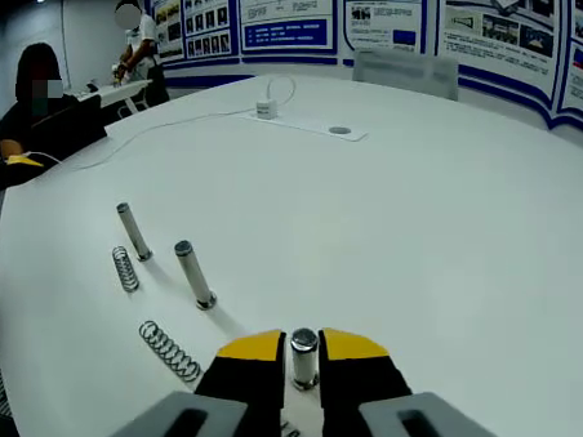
**The spot at pixel x=412, y=160 further away than the end pin at pixel x=305, y=359? True or false?**
True.

**Next, the distance between the end pin at pixel x=305, y=359 and the spot at pixel x=308, y=57. (in cm)**
258 cm.

**In this photo, does the spot at pixel x=143, y=406 lie less than 5.7 cm from the point the shot was taken from? True or false?**
False.

**What's the camera-distance offset of the spot at pixel x=387, y=7 beyond the spot at pixel x=176, y=320 in cm?**
132 cm.

**How far is the spot at pixel x=308, y=57 from where the picture was taken in cm?**
218 cm.

**Of the two, the spot at pixel x=477, y=27 and the spot at pixel x=490, y=386, which is closest to the camera?**
The spot at pixel x=490, y=386.

